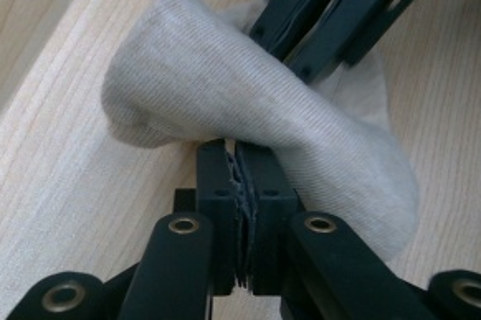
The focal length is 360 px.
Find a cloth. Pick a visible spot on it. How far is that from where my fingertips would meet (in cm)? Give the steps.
Where the fingertips would meet: pixel (235, 198), depth: about 11.4 cm
Cloth: pixel (195, 88), depth: about 8.4 cm
Ahead = object depth - fingertip depth = 8.4 - 11.4 = -3.0 cm
Right of the fingertips: about -1.2 cm
Down from the fingertips: about -2.8 cm
Distance = sqrt(ahead^2 + right^2 + down^2) = sqrt((-3.0)^2 + (-1.2)^2 + (-2.8)^2) = 4.3 cm
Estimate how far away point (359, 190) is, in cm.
7.8
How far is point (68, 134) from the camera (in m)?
0.135
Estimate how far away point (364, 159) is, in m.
0.078
